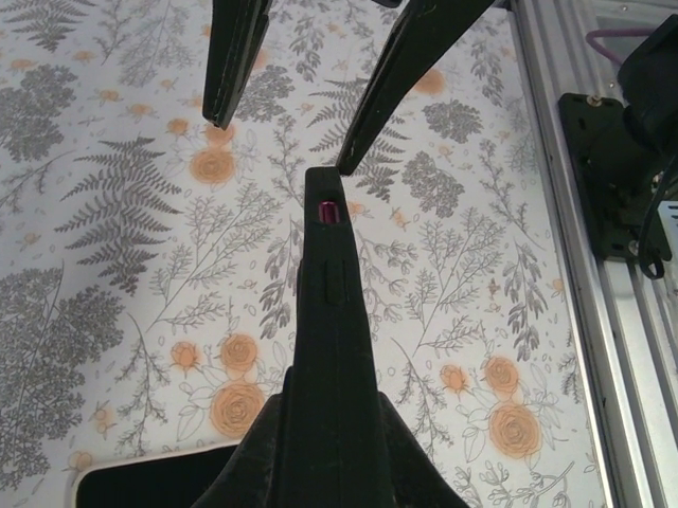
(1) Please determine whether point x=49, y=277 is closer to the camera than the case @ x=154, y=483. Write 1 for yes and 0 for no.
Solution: 0
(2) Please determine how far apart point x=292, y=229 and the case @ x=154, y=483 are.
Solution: about 0.214 m
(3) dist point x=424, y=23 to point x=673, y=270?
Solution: about 0.406 m
